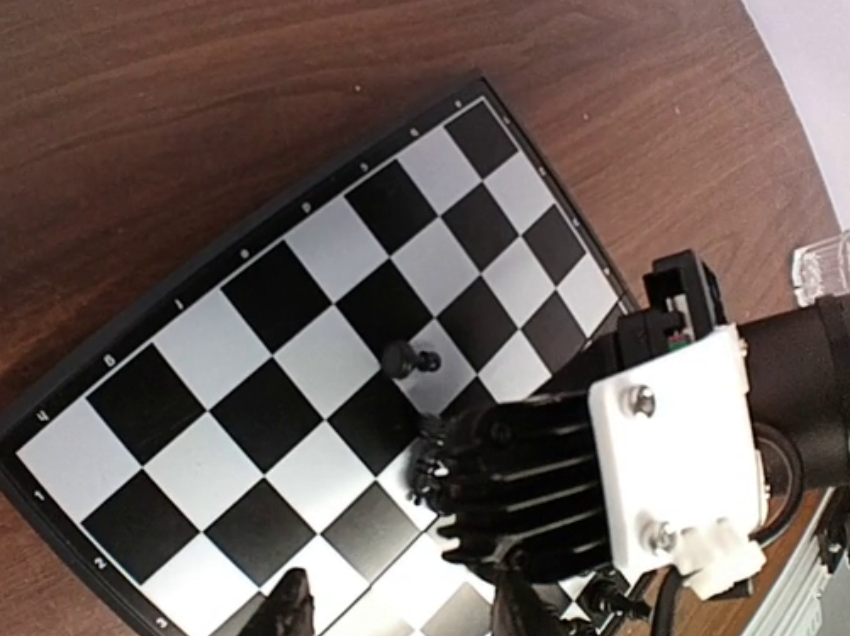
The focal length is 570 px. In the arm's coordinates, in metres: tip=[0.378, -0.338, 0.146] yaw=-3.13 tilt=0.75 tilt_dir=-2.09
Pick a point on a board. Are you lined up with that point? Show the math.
Board: pixel (219, 445)
Spot straight below the gripper: (266, 502)
Gap right in the picture ≈ -0.018 m
Gap up in the picture ≈ 0.021 m
Picture right, in the arm's axes = (cos(yaw), sin(yaw)) = (cos(-3.13), sin(-3.13)) = (-1.000, -0.012)
Picture up, in the arm's axes = (-sin(yaw), cos(yaw)) = (0.012, -1.000)
Move = gap right × picture right + gap up × picture up = -0.018 × (-1.000, -0.012) + 0.021 × (0.012, -1.000) = (0.018, -0.021) m
Goal = tip + move = (0.378, -0.338) + (0.018, -0.021) = (0.396, -0.359) m
Length of the move = √(0.018² + (-0.021)²) = 0.028 m
Lined up (within 0.02 m)? 0.028 ≥ 0.02, so no
